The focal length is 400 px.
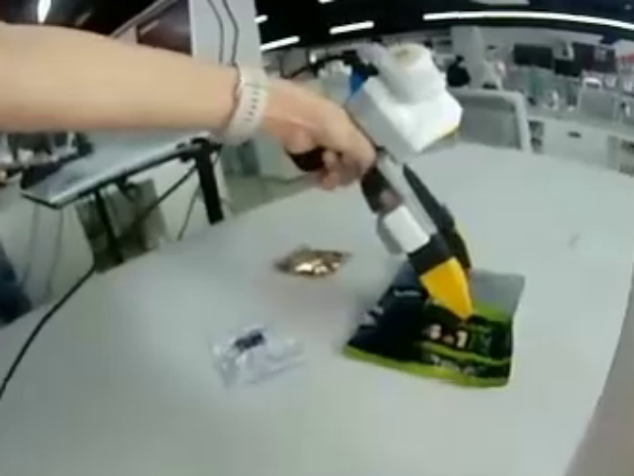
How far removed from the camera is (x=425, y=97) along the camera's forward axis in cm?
26.6

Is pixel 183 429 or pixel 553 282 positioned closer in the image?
pixel 183 429

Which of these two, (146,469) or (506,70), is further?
(506,70)

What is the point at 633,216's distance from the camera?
499mm

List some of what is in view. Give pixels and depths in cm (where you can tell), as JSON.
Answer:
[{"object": "gold wrapper", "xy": [312, 261], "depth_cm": 42.1}, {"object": "small clear packet", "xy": [255, 352]}, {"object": "sachet", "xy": [438, 339], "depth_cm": 27.6}]

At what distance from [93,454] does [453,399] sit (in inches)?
9.21

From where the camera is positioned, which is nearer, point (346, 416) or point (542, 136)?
point (346, 416)

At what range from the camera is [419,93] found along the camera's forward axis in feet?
0.86

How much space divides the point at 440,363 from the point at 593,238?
1.082ft

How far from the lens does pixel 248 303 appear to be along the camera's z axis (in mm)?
357

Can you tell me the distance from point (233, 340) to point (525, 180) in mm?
626

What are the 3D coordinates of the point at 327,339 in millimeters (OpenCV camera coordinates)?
(8, 75, 293)

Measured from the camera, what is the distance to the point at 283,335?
30.5 centimetres

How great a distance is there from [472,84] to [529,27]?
116.8 centimetres

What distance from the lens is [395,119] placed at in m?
0.27

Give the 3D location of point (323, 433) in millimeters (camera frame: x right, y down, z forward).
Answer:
(4, 110, 207)

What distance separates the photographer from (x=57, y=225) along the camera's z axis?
1614mm

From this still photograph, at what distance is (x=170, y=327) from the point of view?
0.33m
